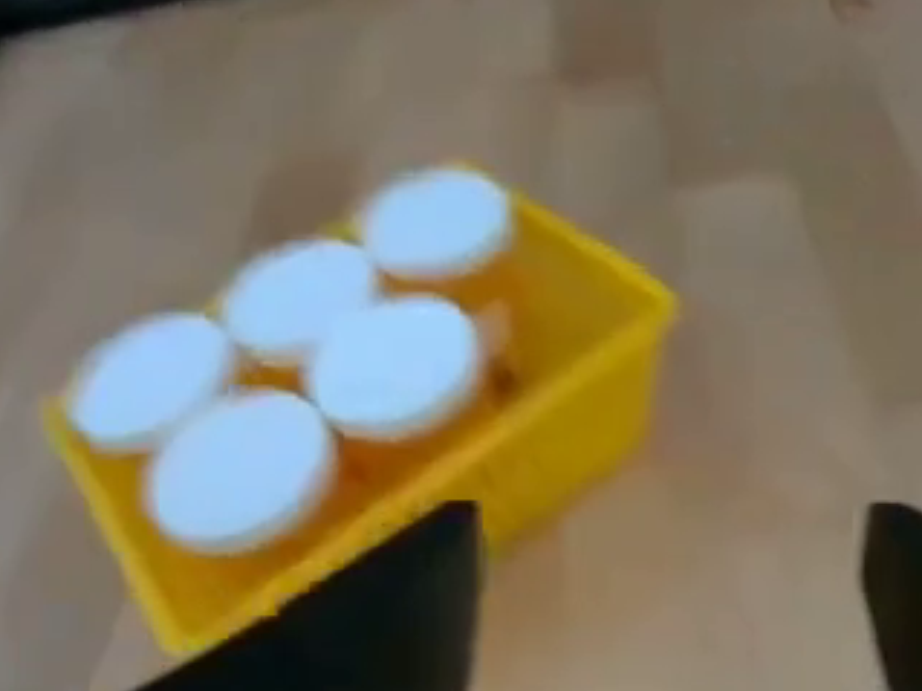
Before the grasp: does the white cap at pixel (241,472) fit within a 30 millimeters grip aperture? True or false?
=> False
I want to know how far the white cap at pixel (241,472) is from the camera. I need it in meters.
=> Approx. 0.214 meters
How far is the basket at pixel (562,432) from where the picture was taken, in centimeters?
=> Approx. 24.7 centimeters
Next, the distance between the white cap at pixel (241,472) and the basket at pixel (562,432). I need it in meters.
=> Approx. 0.081 meters
